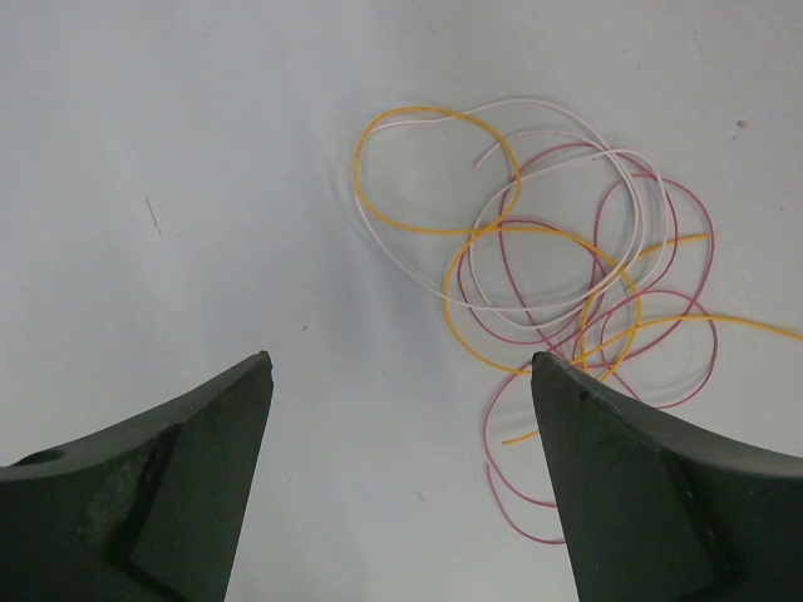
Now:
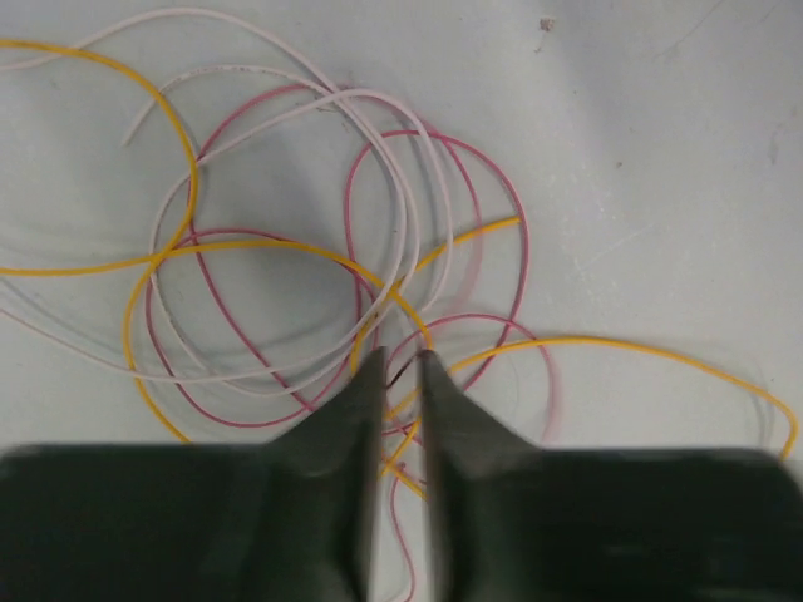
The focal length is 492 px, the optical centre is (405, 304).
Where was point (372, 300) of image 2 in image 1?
[603, 275]
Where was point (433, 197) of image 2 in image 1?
[654, 216]
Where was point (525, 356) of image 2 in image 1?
[700, 326]
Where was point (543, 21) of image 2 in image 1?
[740, 121]
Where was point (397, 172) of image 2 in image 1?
[636, 198]
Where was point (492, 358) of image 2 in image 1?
[677, 324]
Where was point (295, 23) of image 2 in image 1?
[589, 110]
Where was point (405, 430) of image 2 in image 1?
[609, 366]
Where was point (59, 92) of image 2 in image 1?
[447, 135]
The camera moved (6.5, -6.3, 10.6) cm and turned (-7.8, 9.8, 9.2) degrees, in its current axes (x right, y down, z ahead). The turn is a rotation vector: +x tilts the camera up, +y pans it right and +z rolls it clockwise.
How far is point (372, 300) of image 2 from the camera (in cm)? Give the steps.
In image 1: (603, 275)
Lens distortion: small
With the camera's turn undone = (603, 275) rotated by (7.8, -9.8, -9.2) degrees = (502, 186)
Disparity in x = 502 - 372 = 130 px
Pixels from centre = 502 - 405 = 97 px
Depth = (focal length * move right - pixels from centre * move ahead) / disparity = (492 * 6.5 - 97 * 10.6) / 130 = (3198 - 1028.2) / 130 = 2169.8 / 130 = 16.7 cm
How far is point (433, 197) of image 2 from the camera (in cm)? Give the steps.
In image 1: (654, 216)
Lens distortion: small
With the camera's turn undone = (654, 216) rotated by (7.8, -9.8, -9.2) degrees = (542, 122)
Disparity in x = 542 - 433 = 109 px
Pixels from centre = 542 - 405 = 137 px
Depth = (focal length * move right - pixels from centre * move ahead) / disparity = (492 * 6.5 - 137 * 10.6) / 109 = (3198 - 1452.2) / 109 = 1745.8 / 109 = 16.0 cm
